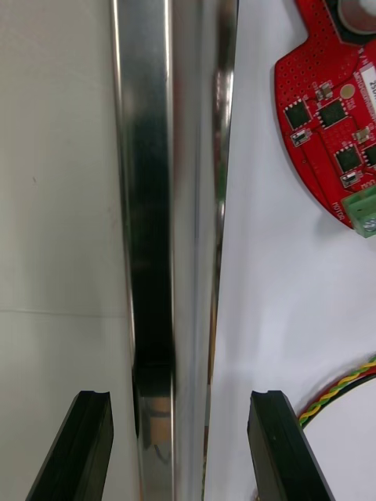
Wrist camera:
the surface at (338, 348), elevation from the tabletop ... 0 mm
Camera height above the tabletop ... 95 mm
